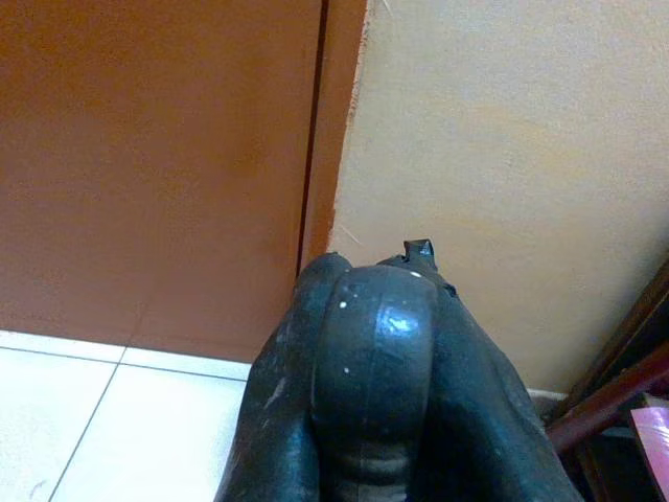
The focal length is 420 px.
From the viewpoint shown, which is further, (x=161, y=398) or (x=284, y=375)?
(x=161, y=398)

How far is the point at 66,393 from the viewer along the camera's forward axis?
31.58 inches

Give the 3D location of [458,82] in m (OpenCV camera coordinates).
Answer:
(0.121, -0.159, 0.412)

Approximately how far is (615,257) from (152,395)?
2.688 ft

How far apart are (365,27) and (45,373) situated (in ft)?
2.838

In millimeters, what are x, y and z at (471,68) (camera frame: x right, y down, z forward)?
(131, -168, 402)

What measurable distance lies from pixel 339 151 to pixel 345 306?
0.434m

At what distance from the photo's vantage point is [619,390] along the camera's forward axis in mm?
595

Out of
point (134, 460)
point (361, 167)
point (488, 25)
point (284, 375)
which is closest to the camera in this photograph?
point (284, 375)

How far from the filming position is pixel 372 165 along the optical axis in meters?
0.492

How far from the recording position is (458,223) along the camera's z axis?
534 millimetres

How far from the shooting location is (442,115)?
1.436 ft

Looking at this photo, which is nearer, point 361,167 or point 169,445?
point 361,167

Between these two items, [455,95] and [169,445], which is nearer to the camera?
[455,95]

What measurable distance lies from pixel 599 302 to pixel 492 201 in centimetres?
25.9

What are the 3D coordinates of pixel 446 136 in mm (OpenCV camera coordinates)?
(120, -116, 454)

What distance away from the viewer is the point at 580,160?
0.456 metres

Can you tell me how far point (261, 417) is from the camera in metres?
0.061

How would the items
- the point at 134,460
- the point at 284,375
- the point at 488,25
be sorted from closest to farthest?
the point at 284,375 < the point at 488,25 < the point at 134,460

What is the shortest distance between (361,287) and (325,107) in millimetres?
412

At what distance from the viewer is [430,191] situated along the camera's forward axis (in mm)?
505

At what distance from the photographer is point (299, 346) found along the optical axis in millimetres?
66

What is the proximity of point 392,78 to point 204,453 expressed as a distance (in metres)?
0.701
